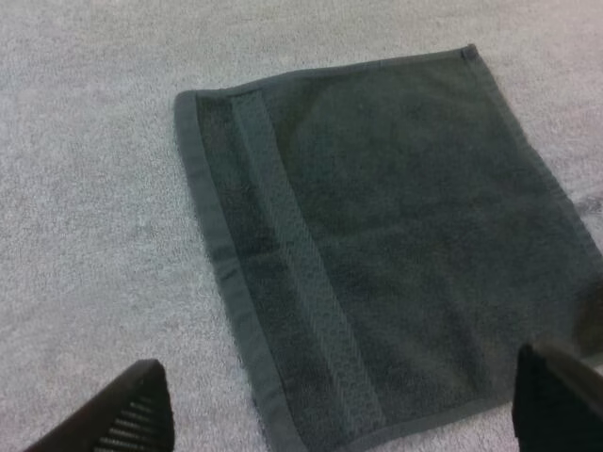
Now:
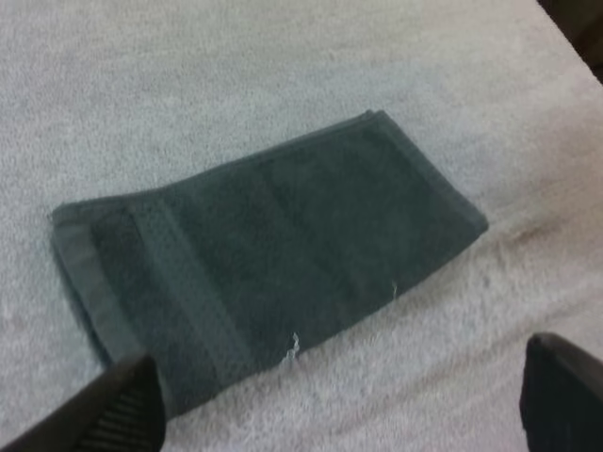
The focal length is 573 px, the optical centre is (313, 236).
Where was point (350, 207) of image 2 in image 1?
[445, 158]
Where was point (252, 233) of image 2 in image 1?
[350, 175]
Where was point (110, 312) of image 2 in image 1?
[223, 229]
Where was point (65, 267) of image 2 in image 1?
[189, 191]
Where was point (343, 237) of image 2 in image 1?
[436, 185]
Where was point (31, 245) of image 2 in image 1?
[164, 171]
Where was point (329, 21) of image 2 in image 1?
out of view
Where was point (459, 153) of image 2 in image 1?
[564, 115]
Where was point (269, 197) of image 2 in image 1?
[368, 145]
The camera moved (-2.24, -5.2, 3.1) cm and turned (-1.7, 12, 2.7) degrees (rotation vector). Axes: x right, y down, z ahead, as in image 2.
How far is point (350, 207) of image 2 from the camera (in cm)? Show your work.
Match in image 1: (445, 158)
Lens distortion: small
With the camera's turn undone = (445, 158) rotated by (1.7, -12, -2.7) degrees = (319, 139)
Disparity in y = 139 - 207 = -68 px
Pixels from centre = 139 - 236 = -97 px
Depth = (focal length * move down - pixels from centre * move ahead) / disparity = (573 * (-5.2) - (-97) * 3.1) / (-68) = (-2979.6 - (-300.7)) / (-68) = -2678.9 / (-68) = 39.4 cm
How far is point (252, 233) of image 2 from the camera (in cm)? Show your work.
Match in image 1: (350, 175)
Lens distortion: small
With the camera's turn undone = (350, 175) rotated by (1.7, -12, -2.7) degrees = (226, 158)
Disparity in y = 158 - 233 = -75 px
Pixels from centre = 158 - 236 = -78 px
Depth = (focal length * move down - pixels from centre * move ahead) / disparity = (573 * (-5.2) - (-78) * 3.1) / (-75) = (-2979.6 - (-241.8)) / (-75) = -2737.8 / (-75) = 36.5 cm
